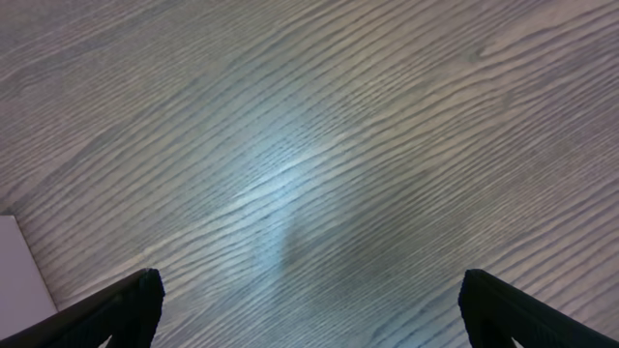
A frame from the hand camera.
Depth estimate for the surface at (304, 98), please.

0.30 m

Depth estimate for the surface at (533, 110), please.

0.29 m

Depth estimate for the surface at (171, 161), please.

0.30 m

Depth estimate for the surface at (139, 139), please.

0.30 m

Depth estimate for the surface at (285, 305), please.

0.28 m

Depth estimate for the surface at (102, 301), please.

0.07 m

